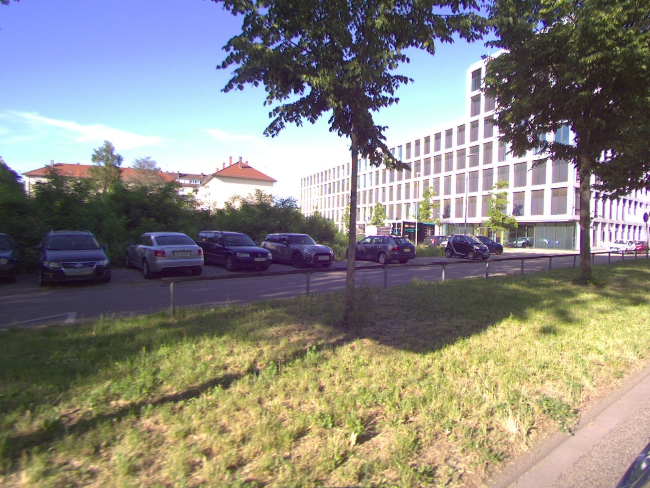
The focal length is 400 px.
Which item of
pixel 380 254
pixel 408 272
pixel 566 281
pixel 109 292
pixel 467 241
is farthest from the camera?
pixel 467 241

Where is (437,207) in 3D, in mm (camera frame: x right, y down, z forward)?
(17854, -5561, 63030)

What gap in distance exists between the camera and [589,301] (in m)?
8.54

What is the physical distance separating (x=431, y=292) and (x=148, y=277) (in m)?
9.46

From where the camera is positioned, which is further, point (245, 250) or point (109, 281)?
point (245, 250)

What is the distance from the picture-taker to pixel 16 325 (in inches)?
243

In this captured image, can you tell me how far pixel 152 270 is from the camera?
44.0 feet

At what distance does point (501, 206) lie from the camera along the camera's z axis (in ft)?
145

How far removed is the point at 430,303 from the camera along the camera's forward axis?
25.2ft

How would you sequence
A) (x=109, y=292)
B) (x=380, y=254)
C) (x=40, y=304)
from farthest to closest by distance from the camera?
(x=380, y=254) > (x=109, y=292) > (x=40, y=304)

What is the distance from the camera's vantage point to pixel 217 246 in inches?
649

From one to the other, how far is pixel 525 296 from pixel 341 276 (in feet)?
24.4

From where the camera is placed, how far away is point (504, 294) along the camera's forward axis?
9.01 m

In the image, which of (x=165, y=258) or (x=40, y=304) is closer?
(x=40, y=304)

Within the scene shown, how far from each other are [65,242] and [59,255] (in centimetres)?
157

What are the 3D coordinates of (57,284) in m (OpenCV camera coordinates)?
(-7.77, 1.12, 12.11)

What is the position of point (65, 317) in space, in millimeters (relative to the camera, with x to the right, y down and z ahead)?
(-4666, 1266, 7477)

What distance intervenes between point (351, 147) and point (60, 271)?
981 centimetres

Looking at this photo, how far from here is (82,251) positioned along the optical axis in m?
12.4

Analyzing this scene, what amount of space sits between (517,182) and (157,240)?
46.0 meters

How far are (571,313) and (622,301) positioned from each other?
8.67 ft

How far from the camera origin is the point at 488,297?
337 inches

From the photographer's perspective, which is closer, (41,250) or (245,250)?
(41,250)
